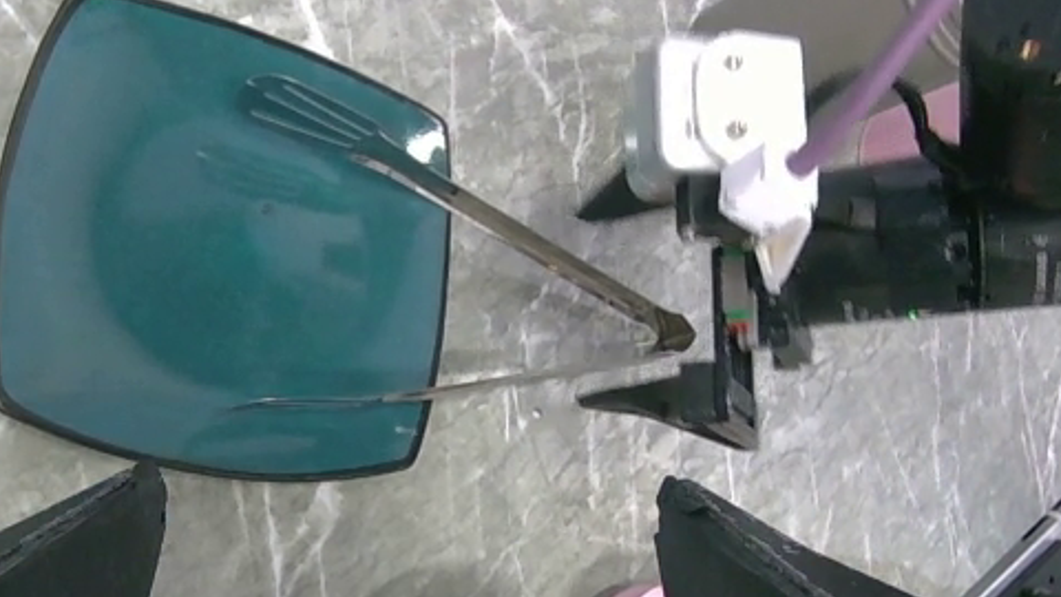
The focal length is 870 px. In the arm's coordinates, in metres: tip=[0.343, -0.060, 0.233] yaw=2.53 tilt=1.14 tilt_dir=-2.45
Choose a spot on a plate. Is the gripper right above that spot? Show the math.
Plate: at (182, 253)
Where the gripper would land: (146, 525)
Error right in the picture ≈ 0.003 m
Error up in the picture ≈ 0.107 m
Picture right, in the arm's axes = (cos(yaw), sin(yaw)) = (cos(2.53), sin(2.53)) = (-0.819, 0.574)
Picture up, in the arm's axes = (-sin(yaw), cos(yaw)) = (-0.574, -0.819)
Move = error right × picture right + error up × picture up = 0.003 × (-0.819, 0.574) + 0.107 × (-0.574, -0.819) = (-0.064, -0.086) m
New position = tip + move = (0.343, -0.060) + (-0.064, -0.086) = (0.279, -0.146) m
Distance to move = √((-0.064)² + (-0.086)²) = 0.107 m
Lined up (within 0.02 m)? 0.107 ≥ 0.02, so no
